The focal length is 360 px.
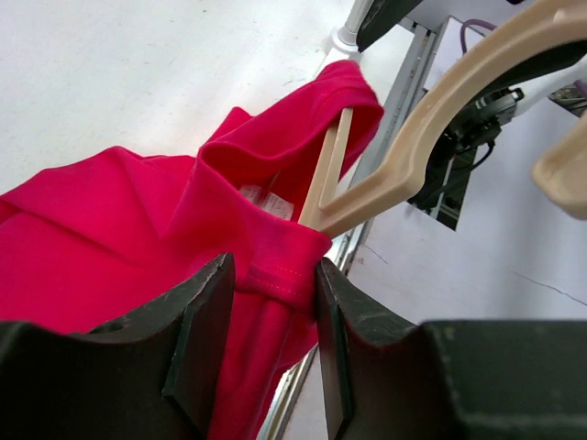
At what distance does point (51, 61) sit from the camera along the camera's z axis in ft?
1.444

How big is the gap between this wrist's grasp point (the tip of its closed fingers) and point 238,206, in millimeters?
35

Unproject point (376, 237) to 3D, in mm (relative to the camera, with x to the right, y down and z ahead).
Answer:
(119, 19, 475)

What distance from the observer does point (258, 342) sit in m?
0.121

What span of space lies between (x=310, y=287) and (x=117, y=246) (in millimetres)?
288

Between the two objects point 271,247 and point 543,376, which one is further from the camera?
point 271,247

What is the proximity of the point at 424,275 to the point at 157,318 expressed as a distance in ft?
1.482

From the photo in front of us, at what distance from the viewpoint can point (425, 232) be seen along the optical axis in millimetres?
500

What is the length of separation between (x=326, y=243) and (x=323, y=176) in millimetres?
36

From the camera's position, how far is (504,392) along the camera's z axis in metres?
0.031

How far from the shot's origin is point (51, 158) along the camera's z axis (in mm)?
404

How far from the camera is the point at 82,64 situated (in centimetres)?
45.0

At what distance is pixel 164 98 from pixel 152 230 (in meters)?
0.193

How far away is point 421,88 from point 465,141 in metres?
0.178

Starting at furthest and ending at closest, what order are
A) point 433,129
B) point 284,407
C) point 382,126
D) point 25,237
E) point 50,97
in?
point 382,126, point 50,97, point 284,407, point 25,237, point 433,129

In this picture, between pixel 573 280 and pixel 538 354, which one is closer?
pixel 538 354

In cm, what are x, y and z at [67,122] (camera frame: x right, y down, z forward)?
(-25.9, -12.0, 42.2)

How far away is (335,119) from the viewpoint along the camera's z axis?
186mm

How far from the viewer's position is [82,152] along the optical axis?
415mm

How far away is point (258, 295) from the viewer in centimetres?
13.1

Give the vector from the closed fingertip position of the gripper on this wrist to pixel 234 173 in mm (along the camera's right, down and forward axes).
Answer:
(-24, -45, 53)

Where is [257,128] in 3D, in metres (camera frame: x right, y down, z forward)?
(-0.016, -0.053, 0.201)

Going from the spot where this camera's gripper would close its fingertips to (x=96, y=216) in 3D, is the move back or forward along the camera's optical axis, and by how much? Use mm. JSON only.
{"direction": "forward", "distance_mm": 207}

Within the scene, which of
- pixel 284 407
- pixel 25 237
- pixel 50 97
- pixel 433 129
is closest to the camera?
pixel 433 129

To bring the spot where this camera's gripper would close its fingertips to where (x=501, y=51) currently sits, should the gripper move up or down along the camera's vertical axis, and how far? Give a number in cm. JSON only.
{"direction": "up", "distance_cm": 8.0}

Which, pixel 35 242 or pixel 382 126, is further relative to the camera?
pixel 382 126

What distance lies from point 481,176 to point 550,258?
16.3 cm
